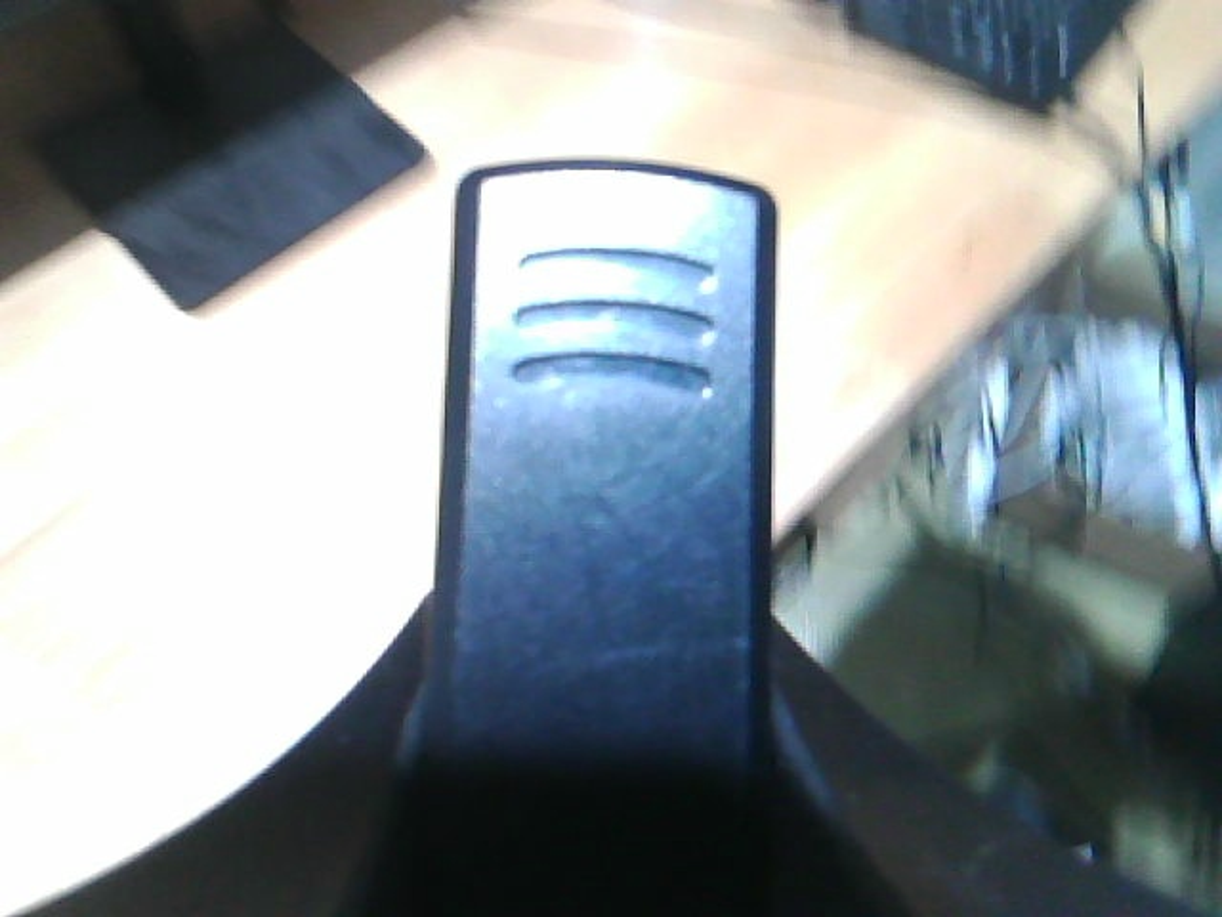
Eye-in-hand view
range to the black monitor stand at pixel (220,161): 549 mm
